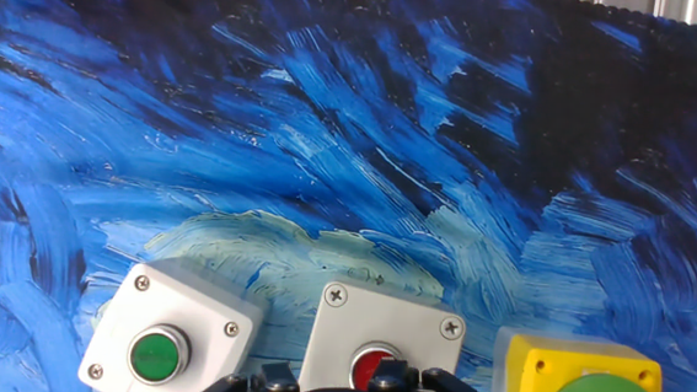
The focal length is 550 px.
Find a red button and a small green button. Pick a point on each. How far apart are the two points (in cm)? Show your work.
Red button: at (365, 360), depth ≈ 25.9 cm
Small green button: at (155, 350), depth ≈ 27.0 cm
Gap in the image plane ≈ 10.2 cm
Depth gap = 27.0 - 25.9 = 1.1 cm
Straight-line distance = sqrt(gap in the image plane^2 + depth gap^2) = sqrt(10.2^2 + 1.1^2) = 10.3 cm
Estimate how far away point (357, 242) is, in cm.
34.8
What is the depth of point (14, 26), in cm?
35.9
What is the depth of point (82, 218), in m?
0.354
